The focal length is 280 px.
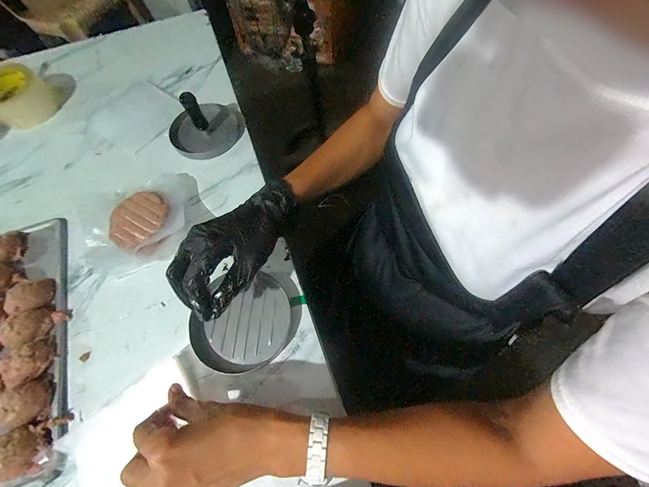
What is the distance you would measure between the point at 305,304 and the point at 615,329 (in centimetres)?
26.5

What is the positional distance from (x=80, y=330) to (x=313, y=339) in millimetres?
286

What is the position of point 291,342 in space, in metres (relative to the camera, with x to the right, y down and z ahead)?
(-0.039, 0.115, 0.325)

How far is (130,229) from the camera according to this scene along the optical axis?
0.361 metres

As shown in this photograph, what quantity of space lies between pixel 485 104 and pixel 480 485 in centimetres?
28.2

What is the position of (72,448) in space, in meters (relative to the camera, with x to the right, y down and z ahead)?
(-0.248, 0.201, 0.275)

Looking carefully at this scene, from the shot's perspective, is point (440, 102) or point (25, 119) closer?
point (440, 102)

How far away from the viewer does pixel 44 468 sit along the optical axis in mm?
276

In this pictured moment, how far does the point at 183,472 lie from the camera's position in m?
0.210

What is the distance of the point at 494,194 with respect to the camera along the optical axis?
0.675ft

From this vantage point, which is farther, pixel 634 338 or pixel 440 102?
pixel 440 102

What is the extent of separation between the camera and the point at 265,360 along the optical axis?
0.317 m

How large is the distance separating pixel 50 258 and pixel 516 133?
1.777 feet

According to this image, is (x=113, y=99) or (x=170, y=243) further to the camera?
(x=113, y=99)

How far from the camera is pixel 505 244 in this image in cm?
19.9

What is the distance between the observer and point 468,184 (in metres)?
0.223

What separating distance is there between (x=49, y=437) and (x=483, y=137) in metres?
0.488

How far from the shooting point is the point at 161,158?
1.496 ft

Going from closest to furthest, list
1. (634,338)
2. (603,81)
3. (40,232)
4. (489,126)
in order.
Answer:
(603,81)
(634,338)
(489,126)
(40,232)

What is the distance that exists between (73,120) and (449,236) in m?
0.648

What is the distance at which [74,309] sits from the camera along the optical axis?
1.160ft

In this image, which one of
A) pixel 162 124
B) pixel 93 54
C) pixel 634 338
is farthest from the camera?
pixel 93 54

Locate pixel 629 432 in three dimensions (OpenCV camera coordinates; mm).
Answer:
(161, 100, 149)
